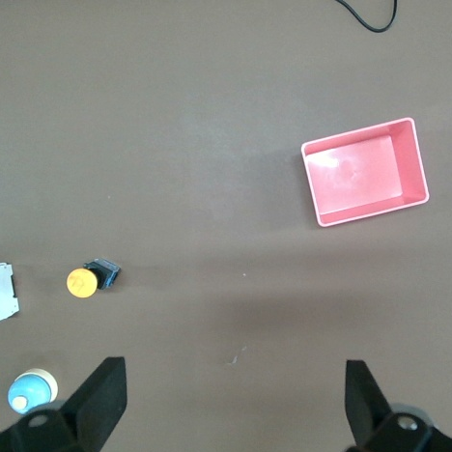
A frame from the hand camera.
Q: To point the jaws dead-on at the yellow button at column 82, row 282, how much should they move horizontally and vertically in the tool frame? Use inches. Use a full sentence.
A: To line the gripper up with the yellow button at column 82, row 282 in its own frame, it should move 8.7 in to the left and 1.6 in down.
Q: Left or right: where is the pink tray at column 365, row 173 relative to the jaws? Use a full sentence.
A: To bring the tool in line with the pink tray at column 365, row 173, nudge it right.
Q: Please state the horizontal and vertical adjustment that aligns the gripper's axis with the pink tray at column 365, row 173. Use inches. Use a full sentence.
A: The alignment correction needed for the pink tray at column 365, row 173 in the tool frame is 6.3 in to the right and 4.0 in up.
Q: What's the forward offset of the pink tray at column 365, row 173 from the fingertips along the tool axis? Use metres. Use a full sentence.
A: Depth-wise, along the approach, the pink tray at column 365, row 173 lies in front of the fingers by 0.383 m.
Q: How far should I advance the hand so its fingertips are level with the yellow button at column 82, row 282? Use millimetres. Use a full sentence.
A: Only counting the approach direction, the yellow button at column 82, row 282 is forward of the fingertip plane by 316 mm.
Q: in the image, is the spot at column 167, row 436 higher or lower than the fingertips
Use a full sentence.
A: In the image, the spot at column 167, row 436 appears lower than the fingertips.
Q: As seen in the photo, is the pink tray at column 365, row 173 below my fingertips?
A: No.
